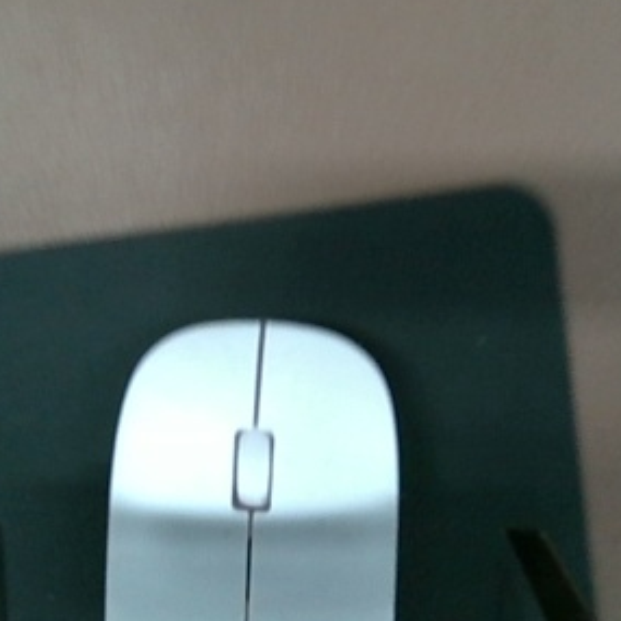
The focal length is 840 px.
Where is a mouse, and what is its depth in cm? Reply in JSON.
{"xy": [250, 548], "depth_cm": 16.4}
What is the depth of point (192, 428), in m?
0.165
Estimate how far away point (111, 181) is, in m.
0.182
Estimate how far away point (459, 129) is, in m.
0.178
